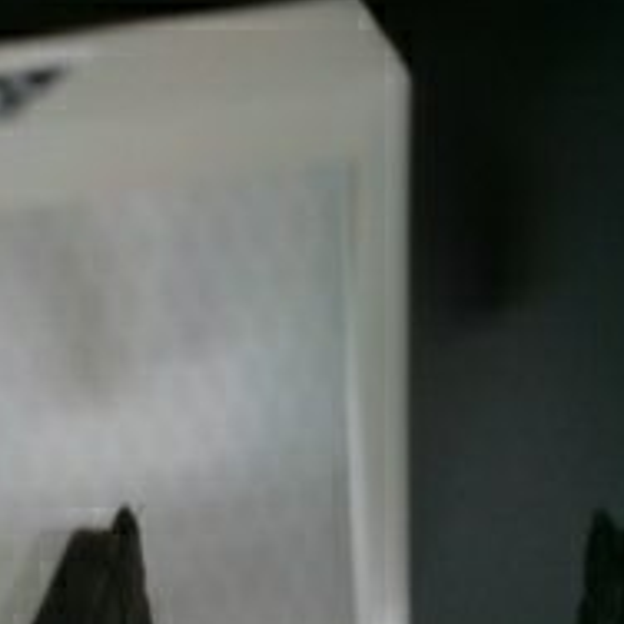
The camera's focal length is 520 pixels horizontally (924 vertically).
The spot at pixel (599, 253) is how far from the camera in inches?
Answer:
~4.0in
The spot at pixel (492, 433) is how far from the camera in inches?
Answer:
~4.3in
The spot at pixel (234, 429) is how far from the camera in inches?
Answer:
~4.1in
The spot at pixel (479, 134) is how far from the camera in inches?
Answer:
~3.7in
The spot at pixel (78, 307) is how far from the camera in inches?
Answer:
~3.9in
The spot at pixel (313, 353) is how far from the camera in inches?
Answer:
~4.0in
